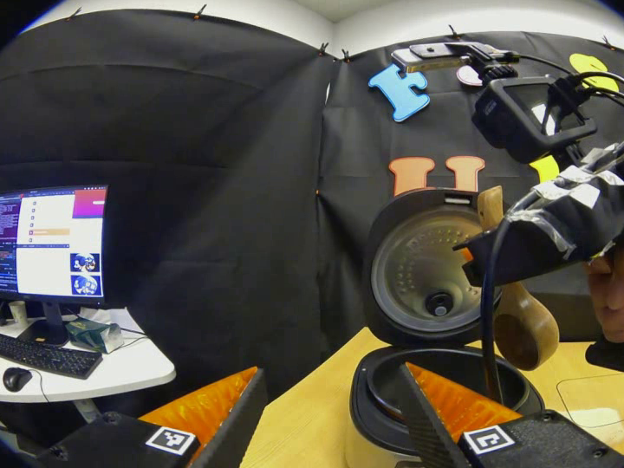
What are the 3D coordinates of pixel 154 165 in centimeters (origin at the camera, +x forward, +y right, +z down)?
(68.6, -45.9, -23.4)

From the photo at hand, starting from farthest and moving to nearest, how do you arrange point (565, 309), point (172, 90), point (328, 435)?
point (172, 90) > point (565, 309) > point (328, 435)

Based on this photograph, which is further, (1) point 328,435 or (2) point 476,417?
(1) point 328,435

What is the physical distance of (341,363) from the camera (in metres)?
0.551

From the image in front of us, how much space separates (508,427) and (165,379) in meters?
0.490

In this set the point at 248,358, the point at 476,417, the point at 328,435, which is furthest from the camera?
the point at 248,358

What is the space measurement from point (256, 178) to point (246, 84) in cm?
40.8

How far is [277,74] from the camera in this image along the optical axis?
903 mm

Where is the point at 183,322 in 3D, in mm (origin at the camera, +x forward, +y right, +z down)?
(733, -398, 295)

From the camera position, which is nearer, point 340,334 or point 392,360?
point 392,360

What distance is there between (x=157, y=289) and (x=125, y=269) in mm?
119

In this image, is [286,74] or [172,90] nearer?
[172,90]

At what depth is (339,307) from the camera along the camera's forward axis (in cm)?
96.6

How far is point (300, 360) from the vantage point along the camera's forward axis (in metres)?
0.965

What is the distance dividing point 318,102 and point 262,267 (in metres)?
0.781

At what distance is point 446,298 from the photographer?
0.329 meters

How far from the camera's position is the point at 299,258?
968 mm

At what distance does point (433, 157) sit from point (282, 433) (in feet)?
2.972

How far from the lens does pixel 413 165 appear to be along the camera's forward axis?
2.743 ft

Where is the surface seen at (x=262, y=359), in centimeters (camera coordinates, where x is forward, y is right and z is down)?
(87.3, -18.7, 49.8)

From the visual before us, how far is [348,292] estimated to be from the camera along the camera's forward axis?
0.949m

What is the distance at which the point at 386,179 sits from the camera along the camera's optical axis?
88.9 cm

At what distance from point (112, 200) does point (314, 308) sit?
808 mm
